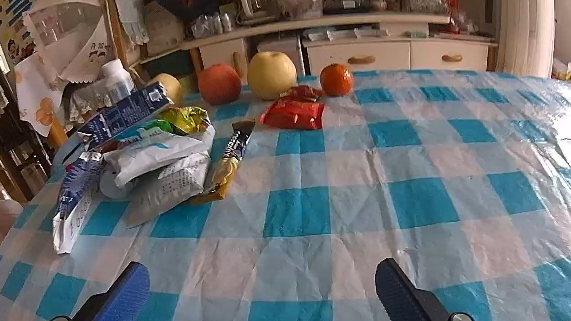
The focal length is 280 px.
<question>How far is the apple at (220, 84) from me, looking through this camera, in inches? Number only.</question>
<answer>17.4</answer>
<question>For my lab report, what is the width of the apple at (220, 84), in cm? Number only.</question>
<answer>7.3</answer>
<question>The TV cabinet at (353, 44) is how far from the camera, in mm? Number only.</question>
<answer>1236</answer>
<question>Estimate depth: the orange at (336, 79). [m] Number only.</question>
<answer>0.387</answer>
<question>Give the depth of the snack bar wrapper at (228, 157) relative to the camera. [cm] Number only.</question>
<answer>29.8</answer>
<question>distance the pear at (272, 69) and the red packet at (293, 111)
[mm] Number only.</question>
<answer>99</answer>
